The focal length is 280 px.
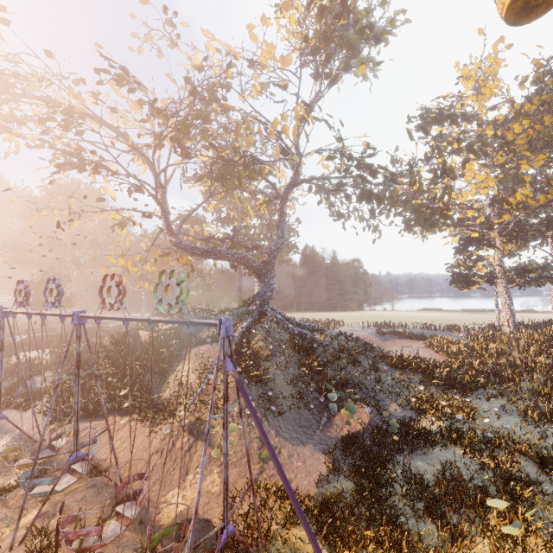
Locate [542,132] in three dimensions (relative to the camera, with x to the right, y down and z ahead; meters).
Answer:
(25.57, -13.85, 26.61)

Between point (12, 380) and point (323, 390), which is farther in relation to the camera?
point (12, 380)

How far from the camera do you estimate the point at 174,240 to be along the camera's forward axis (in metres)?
22.5

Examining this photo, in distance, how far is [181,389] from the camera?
51.8ft

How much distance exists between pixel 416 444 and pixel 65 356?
13546 mm

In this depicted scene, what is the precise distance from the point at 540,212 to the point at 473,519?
34881 millimetres

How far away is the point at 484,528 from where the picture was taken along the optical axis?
7461mm

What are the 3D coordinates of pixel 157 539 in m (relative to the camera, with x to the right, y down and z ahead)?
(-3.00, 6.64, 6.98)

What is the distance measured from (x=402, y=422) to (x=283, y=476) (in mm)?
10722

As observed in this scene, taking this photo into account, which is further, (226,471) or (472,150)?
(472,150)

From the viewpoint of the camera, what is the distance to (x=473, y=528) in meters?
7.38

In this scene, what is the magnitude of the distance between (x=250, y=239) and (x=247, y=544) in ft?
133

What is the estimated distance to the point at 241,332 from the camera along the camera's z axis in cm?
1944

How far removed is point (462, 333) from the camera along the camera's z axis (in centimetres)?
3591

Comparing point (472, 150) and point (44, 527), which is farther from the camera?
point (472, 150)

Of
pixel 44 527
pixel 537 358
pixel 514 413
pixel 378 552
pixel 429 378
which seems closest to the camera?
pixel 378 552

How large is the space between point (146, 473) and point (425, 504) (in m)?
8.56

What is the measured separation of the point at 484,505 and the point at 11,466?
1649cm

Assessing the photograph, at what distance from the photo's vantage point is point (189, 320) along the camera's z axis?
21.6 ft

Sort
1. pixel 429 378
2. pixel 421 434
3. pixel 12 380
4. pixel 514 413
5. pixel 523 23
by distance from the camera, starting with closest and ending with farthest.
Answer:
1. pixel 523 23
2. pixel 421 434
3. pixel 514 413
4. pixel 429 378
5. pixel 12 380

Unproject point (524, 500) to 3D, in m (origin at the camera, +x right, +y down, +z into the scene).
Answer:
(7.34, 6.65, 8.20)

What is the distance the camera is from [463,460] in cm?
1068

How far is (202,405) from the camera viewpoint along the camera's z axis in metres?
13.5
